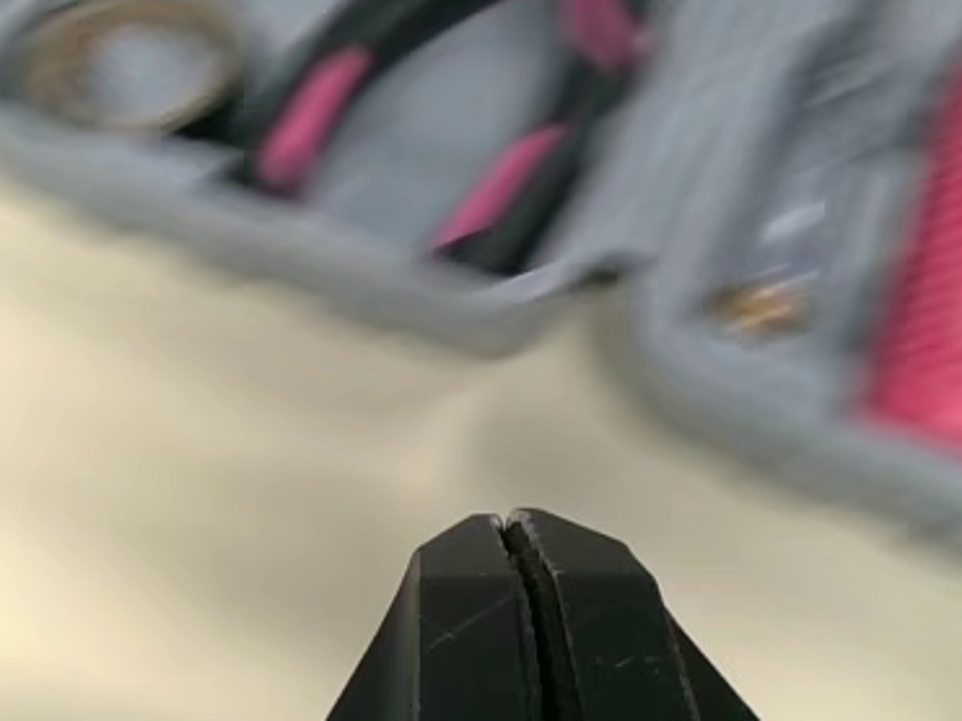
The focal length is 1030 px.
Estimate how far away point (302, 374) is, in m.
0.164
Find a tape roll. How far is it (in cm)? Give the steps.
Location: (60, 47)
Edges: (19, 54), (247, 61)
Size in the image = √((247 − 19)² + (61 − 54)²) = 228 px
True size ≈ 4.1 cm
Depth = focal length × true size / size in the image = 1030 × 4.1 / 228 = 18.5 cm
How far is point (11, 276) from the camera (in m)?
0.174
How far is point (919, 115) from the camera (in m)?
0.182
